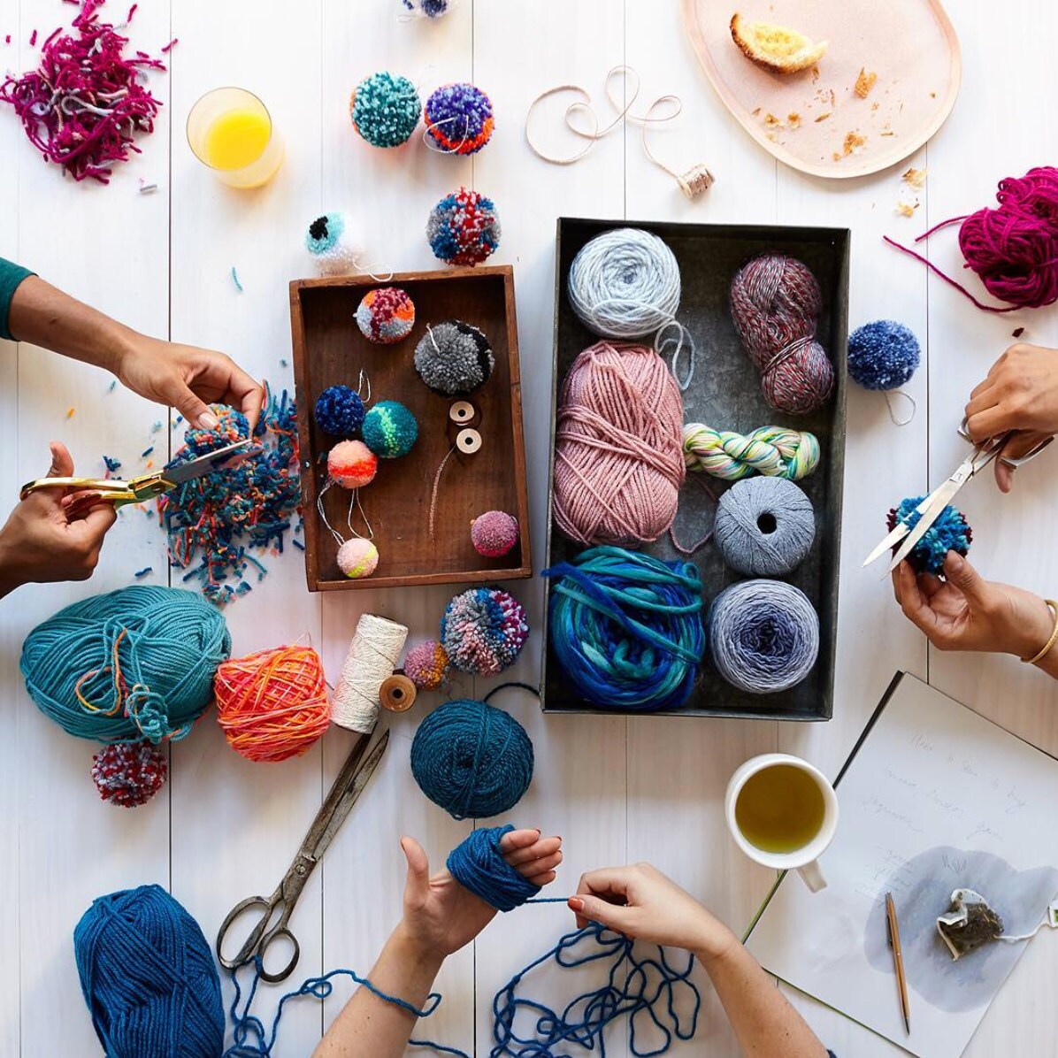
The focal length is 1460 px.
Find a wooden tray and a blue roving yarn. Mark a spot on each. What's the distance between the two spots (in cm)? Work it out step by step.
Wooden tray: at (417, 469), depth ≈ 117.4 cm
Blue roving yarn: at (627, 629), depth ≈ 111.0 cm
Difference across the image ≈ 20.7 cm
Depth difference = 117.4 - 111.0 = 6.4 cm
Total distance = √(difference across the image² + depth difference²) = √(20.7² + 6.4²) = 21.7 cm
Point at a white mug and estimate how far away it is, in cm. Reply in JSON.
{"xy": [800, 854], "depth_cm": 112.1}
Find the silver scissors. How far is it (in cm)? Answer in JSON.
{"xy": [302, 867], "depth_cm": 119.0}
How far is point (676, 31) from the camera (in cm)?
119.9
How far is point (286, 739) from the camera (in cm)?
114.2
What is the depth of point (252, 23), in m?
1.201
